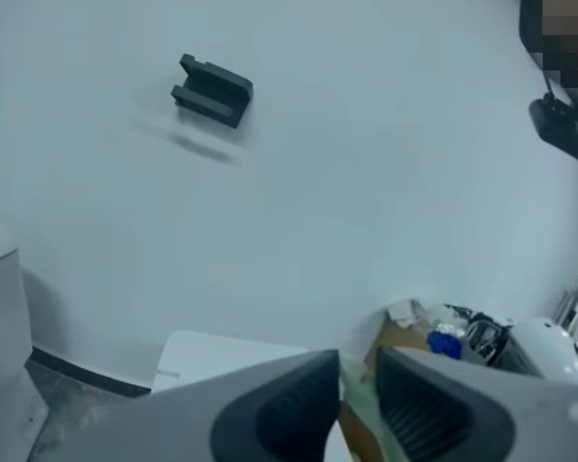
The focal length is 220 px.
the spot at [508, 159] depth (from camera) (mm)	650
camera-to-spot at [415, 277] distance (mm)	739
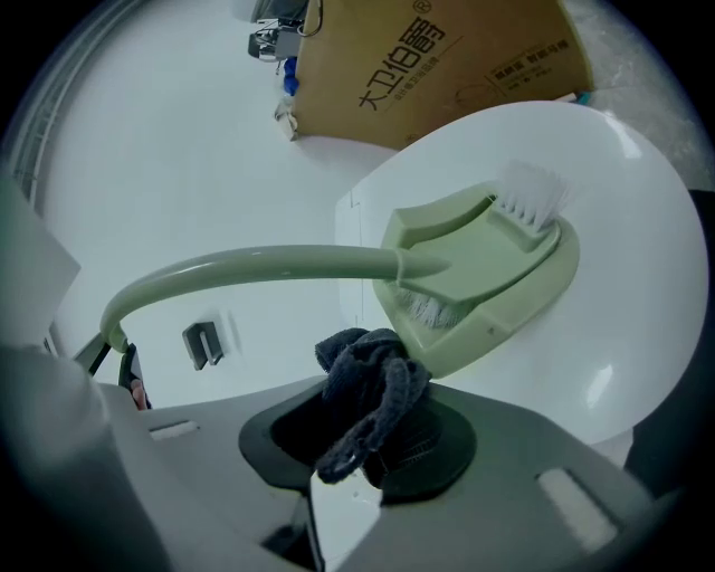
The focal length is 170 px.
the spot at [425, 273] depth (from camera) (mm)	77
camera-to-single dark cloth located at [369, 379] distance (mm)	79
